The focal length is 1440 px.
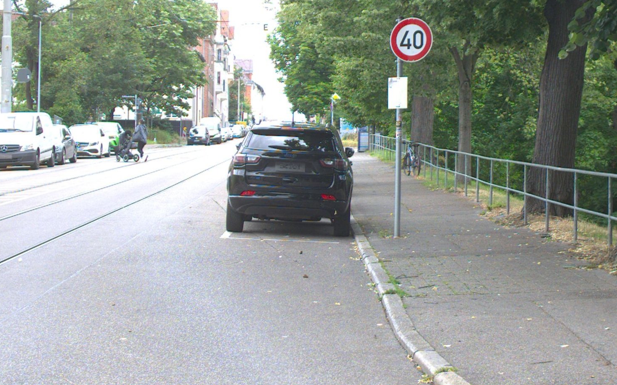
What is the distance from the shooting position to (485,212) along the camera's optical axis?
2536 centimetres

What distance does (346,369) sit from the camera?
9.23 meters

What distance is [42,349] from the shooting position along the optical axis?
32.1 feet

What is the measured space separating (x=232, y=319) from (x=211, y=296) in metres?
1.62

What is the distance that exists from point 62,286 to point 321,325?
128 inches

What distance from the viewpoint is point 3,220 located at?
22.0 meters

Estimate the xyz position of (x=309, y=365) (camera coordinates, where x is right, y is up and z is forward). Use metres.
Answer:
(0.01, -1.11, 9.31)

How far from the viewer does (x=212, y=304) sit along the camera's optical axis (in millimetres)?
12455

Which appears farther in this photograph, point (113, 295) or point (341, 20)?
point (341, 20)

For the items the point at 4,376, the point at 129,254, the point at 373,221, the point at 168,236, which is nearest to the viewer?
the point at 4,376

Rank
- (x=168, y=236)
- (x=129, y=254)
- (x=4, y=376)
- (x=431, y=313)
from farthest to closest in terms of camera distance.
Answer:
(x=168, y=236) > (x=129, y=254) > (x=431, y=313) > (x=4, y=376)

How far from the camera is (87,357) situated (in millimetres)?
9581

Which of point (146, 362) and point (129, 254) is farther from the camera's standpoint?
point (129, 254)

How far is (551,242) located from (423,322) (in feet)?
24.3

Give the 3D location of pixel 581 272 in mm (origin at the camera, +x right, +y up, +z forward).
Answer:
(2667, -784, 14093)

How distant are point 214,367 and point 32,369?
1157mm

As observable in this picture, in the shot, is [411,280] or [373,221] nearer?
[411,280]

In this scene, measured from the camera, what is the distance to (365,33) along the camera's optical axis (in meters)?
34.5

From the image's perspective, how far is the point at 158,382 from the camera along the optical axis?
339 inches

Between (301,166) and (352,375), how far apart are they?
1122 centimetres

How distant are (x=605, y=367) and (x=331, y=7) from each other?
1070 inches

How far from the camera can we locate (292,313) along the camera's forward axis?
11963 mm

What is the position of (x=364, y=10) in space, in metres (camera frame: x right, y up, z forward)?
(1.33, 4.30, 34.19)
